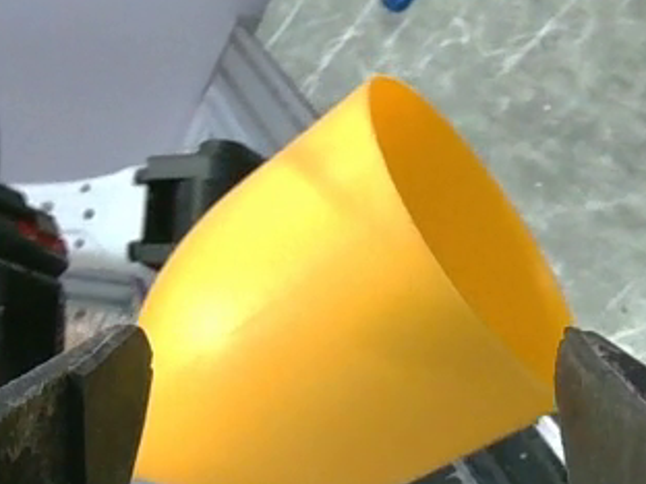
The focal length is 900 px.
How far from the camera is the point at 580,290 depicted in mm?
457

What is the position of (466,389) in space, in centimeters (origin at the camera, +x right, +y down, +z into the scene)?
(2.7, 2.8, 16.8)

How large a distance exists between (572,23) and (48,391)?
0.442m

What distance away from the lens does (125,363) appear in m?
0.137

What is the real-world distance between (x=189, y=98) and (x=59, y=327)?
0.562 metres

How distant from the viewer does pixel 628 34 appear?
0.458m

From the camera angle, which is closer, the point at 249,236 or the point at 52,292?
the point at 249,236

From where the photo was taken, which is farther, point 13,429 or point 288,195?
point 288,195

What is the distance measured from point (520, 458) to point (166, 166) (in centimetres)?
25.8

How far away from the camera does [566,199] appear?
0.476 metres

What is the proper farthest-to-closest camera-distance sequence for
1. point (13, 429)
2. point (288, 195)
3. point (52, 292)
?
point (52, 292)
point (288, 195)
point (13, 429)

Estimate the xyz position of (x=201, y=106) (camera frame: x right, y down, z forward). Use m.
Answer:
(-0.111, -0.127, 0.849)

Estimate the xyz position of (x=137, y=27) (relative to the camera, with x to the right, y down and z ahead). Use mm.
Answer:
(-157, -184, 781)

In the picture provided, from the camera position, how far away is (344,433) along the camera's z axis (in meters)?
0.180

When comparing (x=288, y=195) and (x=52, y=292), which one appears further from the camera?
(x=52, y=292)

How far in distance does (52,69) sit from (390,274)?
678 mm

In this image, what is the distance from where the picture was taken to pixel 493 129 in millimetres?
529

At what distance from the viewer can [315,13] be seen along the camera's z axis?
0.718 metres

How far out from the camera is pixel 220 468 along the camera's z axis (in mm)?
196

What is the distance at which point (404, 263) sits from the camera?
15.8cm

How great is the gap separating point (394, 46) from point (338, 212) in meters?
0.479

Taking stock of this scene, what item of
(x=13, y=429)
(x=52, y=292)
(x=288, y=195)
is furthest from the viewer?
(x=52, y=292)

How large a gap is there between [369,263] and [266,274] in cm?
2.4
